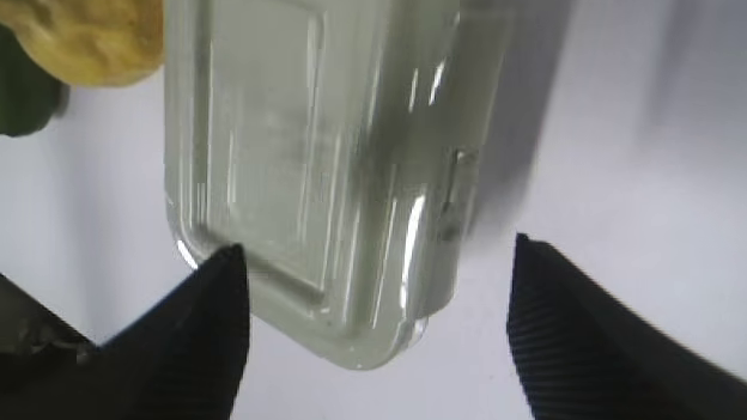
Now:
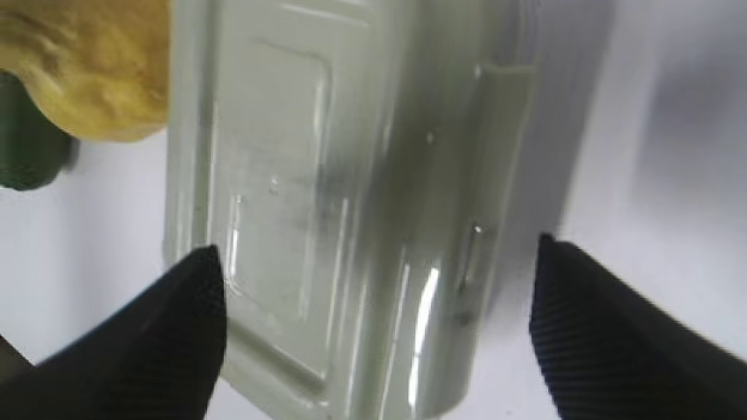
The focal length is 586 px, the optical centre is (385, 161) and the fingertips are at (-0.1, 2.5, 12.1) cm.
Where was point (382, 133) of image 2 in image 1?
[371, 77]
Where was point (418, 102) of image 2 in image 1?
[404, 47]
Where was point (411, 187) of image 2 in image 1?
[398, 125]
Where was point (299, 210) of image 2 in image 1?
[295, 144]
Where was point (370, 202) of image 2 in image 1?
[360, 141]
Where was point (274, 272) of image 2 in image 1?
[273, 201]
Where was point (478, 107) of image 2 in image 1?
[459, 50]
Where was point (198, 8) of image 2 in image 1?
out of view
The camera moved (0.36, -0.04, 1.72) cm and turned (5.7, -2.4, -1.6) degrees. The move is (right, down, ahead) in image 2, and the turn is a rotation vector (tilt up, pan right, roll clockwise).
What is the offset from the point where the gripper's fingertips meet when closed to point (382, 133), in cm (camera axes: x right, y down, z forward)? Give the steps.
Match in image 1: (371, 77)
Lens distortion: small
Without the rotation = (371, 77) rotated by (-5.7, 2.4, 1.6) degrees = (397, 136)
Parallax in x = 397 − 382 = 15 px
Pixels from centre = 397 − 385 = 12 px
Depth = (focal length × move right − pixels from centre × move ahead) ÷ parallax = (586 × 0.36 − 12 × 1.72) ÷ 15 = (210.96 − 20.64) ÷ 15 = 190.32 ÷ 15 = 12.7 cm
Right of the camera = (x − centre x) × depth ÷ focal length = (382 − 385) × 12.7 ÷ 586 = -0.1 cm
Down from the camera = (y − centre y) × depth ÷ focal length = (133 − 161) × 12.7 ÷ 586 = -0.6 cm
Offset = (right, down, depth) − fingertips = (-0.1, -0.6, 12.7) − (-0.1, 2.5, 12.1) = (0.0, -3.1, 0.6) cm
If I closed now, would that point be between the fingertips? no
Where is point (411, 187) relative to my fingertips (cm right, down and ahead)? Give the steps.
Match in image 1: (398, 125)
Lens distortion: small
Without the rotation = (398, 125) rotated by (-5.7, 2.4, 1.6) degrees = (423, 184)
Parallax in x = 423 − 411 = 12 px
Pixels from centre = 423 − 385 = 38 px
Depth = (focal length × move right − pixels from centre × move ahead) ÷ parallax = (586 × 0.36 − 38 × 1.72) ÷ 12 = (210.96 − 65.36) ÷ 12 = 145.6 ÷ 12 = 12.1 cm
Right of the camera = (x − centre x) × depth ÷ focal length = (411 − 385) × 12.1 ÷ 586 = 0.5 cm
Down from the camera = (y − centre y) × depth ÷ focal length = (187 − 161) × 12.1 ÷ 586 = 0.5 cm
Offset = (right, down, depth) − fingertips = (0.5, 0.5, 12.1) − (-0.1, 2.5, 12.1) = (0.6, -2.0, 0.0) cm
If I closed now, would that point be between the fingertips? maybe
